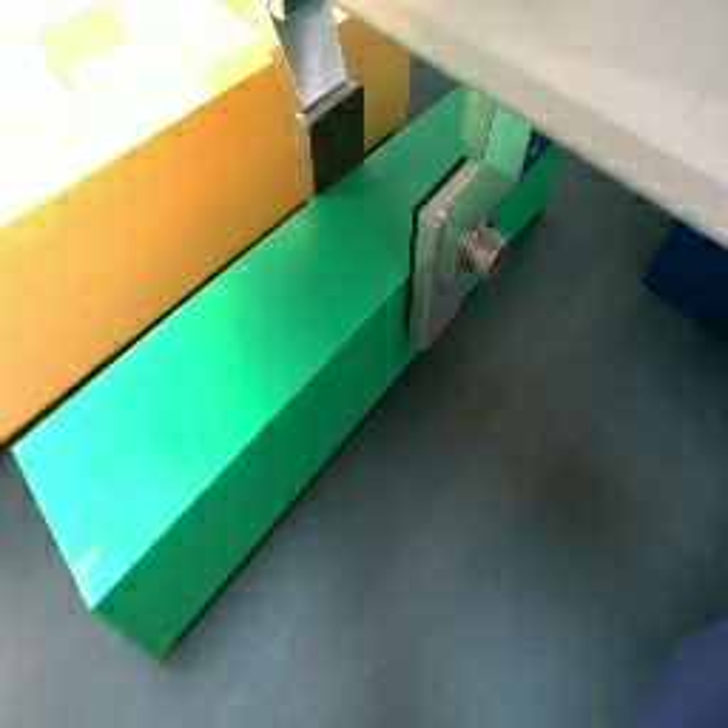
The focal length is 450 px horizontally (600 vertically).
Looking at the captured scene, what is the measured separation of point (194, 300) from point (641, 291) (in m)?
0.17

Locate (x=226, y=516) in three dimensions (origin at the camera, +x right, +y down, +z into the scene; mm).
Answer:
(-34, 30, 114)

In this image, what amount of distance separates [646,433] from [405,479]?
8.4cm

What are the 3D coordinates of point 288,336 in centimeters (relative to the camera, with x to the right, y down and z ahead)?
(-1.9, -0.6, 12.4)

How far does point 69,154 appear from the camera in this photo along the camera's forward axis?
0.13 m

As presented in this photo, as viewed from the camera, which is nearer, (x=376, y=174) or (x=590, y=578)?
(x=590, y=578)

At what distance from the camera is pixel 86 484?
102 mm

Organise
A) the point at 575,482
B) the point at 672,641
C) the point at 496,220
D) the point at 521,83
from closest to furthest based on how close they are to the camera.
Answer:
the point at 521,83 < the point at 672,641 < the point at 575,482 < the point at 496,220

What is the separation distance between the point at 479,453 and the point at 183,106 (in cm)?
12.6

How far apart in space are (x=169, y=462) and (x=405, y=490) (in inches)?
2.74

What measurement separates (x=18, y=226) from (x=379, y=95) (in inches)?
5.75

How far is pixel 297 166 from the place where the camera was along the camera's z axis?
0.603 ft

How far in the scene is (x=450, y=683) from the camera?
114 millimetres

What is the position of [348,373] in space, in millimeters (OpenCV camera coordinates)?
(-2, 2, 133)

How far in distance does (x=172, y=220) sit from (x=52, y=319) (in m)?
0.04

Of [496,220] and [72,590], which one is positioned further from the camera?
[496,220]

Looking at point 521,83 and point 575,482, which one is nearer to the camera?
point 521,83

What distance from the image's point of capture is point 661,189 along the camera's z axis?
58 mm

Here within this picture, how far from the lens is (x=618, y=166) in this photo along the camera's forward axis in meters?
0.06

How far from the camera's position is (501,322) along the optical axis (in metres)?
0.17

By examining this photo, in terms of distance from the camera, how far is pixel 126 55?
0.15 meters

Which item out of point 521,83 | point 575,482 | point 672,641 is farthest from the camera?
point 575,482

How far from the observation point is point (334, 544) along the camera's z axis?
0.13m
